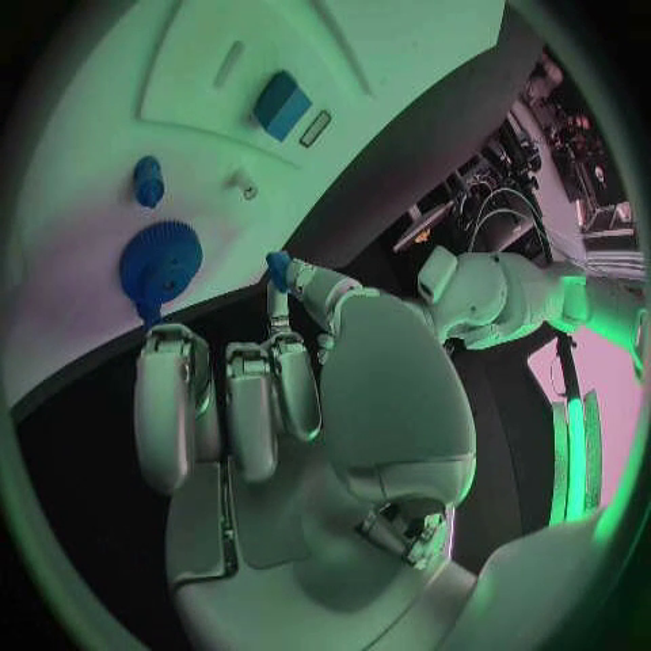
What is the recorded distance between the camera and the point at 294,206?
174 mm

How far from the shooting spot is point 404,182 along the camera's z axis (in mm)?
296

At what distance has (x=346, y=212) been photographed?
272mm

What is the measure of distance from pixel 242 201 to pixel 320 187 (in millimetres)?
88

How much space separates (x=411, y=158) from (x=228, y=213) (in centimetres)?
26.9

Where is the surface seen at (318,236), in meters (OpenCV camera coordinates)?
(-0.003, -0.115, 0.286)

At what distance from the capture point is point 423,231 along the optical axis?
4.918ft

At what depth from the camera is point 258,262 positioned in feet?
0.734

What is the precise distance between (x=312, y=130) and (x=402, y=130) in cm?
13.2

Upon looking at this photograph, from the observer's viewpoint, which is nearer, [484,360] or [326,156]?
[326,156]

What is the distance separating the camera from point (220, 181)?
93mm

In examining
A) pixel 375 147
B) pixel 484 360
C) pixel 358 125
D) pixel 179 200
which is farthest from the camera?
pixel 484 360

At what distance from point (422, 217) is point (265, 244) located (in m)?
1.612

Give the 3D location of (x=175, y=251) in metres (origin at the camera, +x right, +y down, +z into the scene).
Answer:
(-0.094, -0.038, 0.094)

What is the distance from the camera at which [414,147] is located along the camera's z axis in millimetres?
191

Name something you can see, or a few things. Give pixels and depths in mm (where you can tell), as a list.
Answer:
- blue gear (162,262): 89 mm
- small blue peg (148,181)

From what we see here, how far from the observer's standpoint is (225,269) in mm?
183

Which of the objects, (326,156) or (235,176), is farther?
(326,156)
